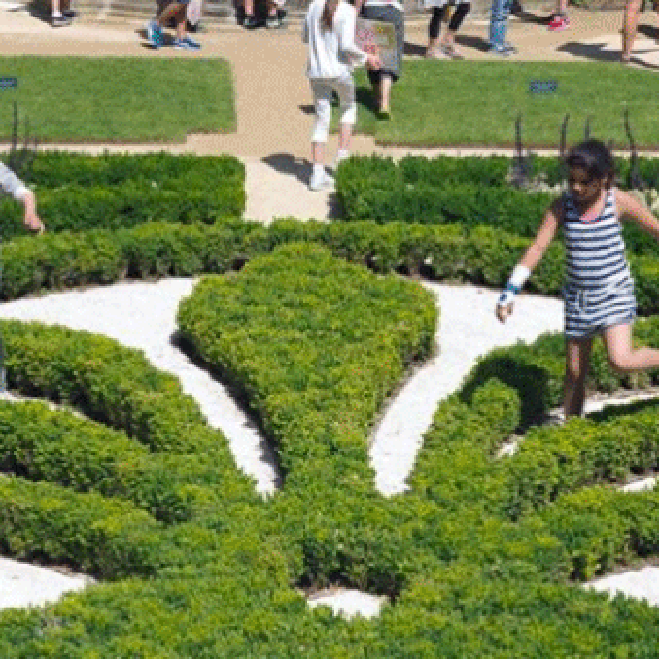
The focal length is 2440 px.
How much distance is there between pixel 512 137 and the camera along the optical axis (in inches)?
647

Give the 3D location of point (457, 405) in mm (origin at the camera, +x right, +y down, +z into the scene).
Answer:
(585, 346, 11150)

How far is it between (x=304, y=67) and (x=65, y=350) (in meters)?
7.54

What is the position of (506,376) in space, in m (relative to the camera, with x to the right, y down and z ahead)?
(0.83, 0.22, 11.49)

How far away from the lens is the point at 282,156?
1593 cm

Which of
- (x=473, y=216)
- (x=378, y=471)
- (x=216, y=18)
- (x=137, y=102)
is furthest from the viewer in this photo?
(x=216, y=18)

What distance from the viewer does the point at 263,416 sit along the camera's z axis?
11251 mm

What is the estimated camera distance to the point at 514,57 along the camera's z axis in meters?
19.7

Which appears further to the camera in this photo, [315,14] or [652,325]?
[315,14]

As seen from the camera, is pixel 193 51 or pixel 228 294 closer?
pixel 228 294

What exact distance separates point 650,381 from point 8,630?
4283 millimetres

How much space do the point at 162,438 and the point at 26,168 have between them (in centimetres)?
416

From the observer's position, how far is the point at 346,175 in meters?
14.5

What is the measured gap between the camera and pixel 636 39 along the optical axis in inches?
806

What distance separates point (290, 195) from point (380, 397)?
11.8 ft

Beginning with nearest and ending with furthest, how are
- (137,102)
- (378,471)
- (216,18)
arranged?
(378,471) < (137,102) < (216,18)

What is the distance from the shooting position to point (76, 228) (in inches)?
554

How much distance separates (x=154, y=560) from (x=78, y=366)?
2.26 m

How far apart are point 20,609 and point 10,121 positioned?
26.2ft

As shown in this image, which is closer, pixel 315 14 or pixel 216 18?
pixel 315 14

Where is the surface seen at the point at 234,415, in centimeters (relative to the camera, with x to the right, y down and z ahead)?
(-45, 41, 1161)

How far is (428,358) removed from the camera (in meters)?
12.4

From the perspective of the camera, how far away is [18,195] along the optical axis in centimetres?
1114
